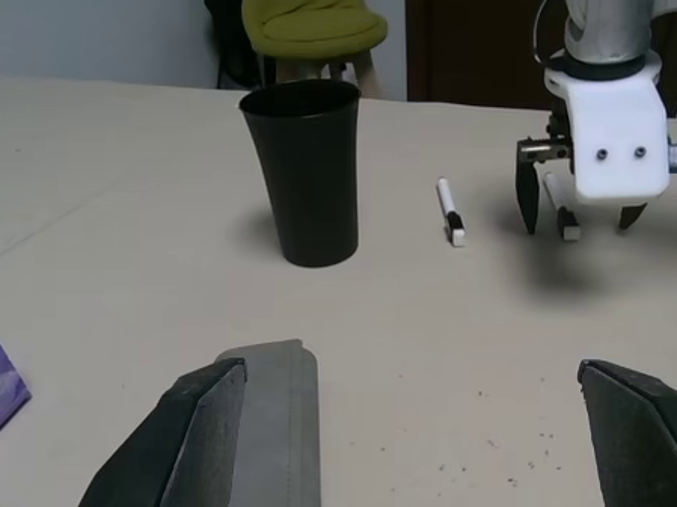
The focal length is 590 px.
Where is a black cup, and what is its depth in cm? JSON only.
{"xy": [302, 122], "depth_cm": 36.4}
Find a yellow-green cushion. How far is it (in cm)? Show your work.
Pixel: (296, 18)
Opposite edges: (245, 19), (385, 19)
Span in pixels = 385 - 245 = 140 px
True span: about 39.0 cm
Distance = focal length * true span / span in pixels = 590 * 39.0 / 140 = 164.4 cm
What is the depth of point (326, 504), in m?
0.279
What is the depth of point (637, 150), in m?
0.308
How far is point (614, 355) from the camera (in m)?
0.343
